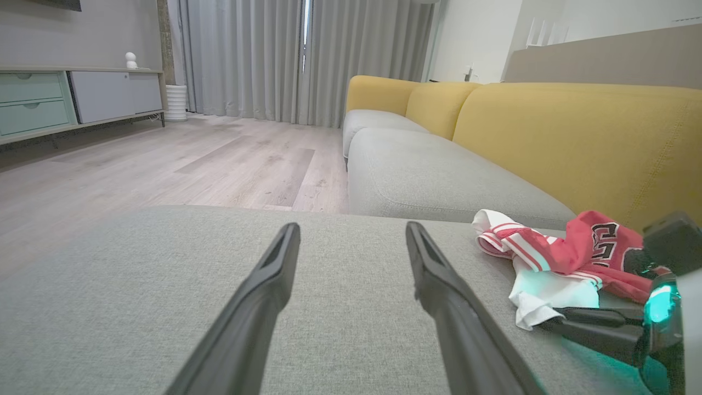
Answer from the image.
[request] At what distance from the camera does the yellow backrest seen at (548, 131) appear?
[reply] ~34.2 inches
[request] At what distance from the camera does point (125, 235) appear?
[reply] ~12.8 inches
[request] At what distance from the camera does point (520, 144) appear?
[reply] ~39.4 inches
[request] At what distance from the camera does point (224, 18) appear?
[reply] ~119.2 inches
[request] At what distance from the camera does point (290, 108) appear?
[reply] ~136.5 inches
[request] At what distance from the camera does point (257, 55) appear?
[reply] ~126.2 inches
